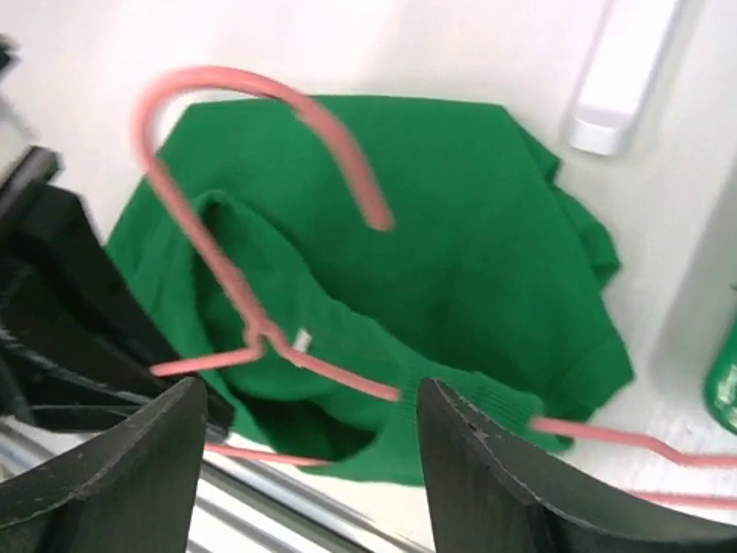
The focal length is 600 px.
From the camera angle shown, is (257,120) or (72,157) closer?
(257,120)

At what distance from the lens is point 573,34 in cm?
34.0

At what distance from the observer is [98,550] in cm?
7.2

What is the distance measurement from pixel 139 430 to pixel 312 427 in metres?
0.236

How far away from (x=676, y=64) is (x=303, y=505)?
32.0cm

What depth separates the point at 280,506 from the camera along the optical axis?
36.0cm

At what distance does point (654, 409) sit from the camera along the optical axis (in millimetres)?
308

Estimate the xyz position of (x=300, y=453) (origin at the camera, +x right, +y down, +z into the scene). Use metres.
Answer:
(-0.038, 0.099, 0.326)

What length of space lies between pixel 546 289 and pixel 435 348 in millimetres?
63

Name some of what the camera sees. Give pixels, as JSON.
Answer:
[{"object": "hanger", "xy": [239, 84]}, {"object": "green strap", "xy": [483, 401]}]

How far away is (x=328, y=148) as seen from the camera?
344 mm

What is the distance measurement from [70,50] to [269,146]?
0.214 m

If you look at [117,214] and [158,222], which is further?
[117,214]

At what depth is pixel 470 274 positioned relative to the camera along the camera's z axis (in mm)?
310

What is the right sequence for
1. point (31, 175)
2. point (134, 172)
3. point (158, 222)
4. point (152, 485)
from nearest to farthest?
point (152, 485)
point (31, 175)
point (158, 222)
point (134, 172)

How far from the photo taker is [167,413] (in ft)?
0.363

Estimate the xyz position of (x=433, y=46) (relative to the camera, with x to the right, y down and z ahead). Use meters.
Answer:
(0.038, -0.136, 0.362)

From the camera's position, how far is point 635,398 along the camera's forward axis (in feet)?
1.018
